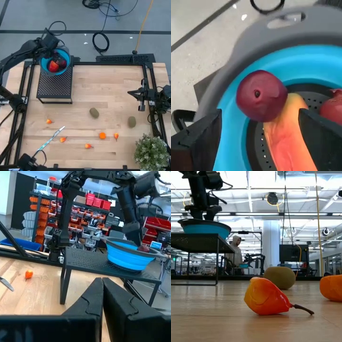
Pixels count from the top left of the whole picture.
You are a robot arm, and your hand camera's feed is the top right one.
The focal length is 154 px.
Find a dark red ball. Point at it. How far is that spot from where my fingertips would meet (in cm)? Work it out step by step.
Where the fingertips would meet: at (259, 113), depth ≈ 11.0 cm
Dark red ball: at (261, 95), depth ≈ 12.3 cm
Ahead = object depth - fingertip depth = 12.3 - 11.0 = 1.3 cm
Right of the fingertips ≈ 0.3 cm
Down from the fingertips ≈ -1.3 cm
Straight-line distance = √(ahead² + right² + down²) = √(1.3² + 0.3² + (-1.3)²) = 1.9 cm
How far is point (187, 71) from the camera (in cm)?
148.1
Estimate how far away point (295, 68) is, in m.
0.162
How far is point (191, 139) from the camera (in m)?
0.063
